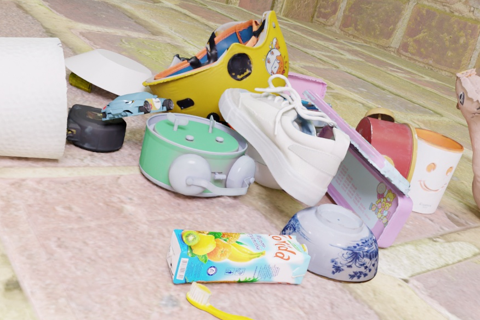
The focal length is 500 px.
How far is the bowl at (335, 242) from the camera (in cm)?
54.2
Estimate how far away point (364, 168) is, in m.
0.60
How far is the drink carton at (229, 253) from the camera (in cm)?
45.3
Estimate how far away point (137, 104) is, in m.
0.61
